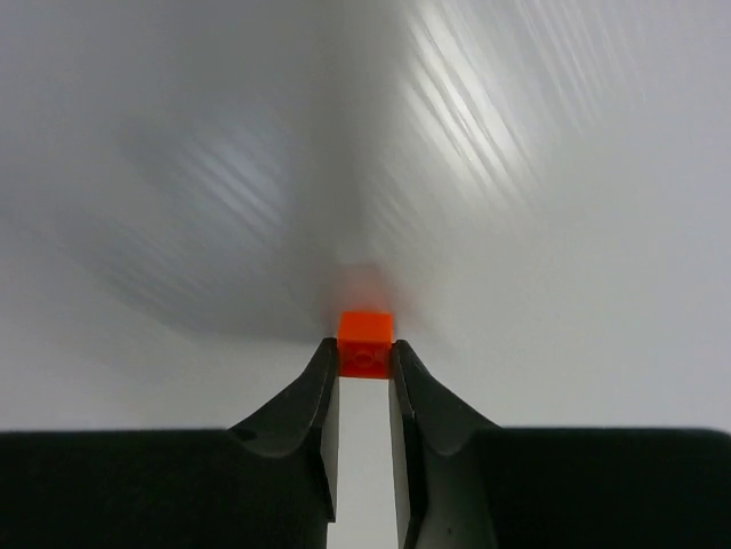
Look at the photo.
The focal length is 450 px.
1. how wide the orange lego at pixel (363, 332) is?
About 1.6 centimeters across.
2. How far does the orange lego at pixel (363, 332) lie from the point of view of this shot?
13.8 centimeters from the camera.
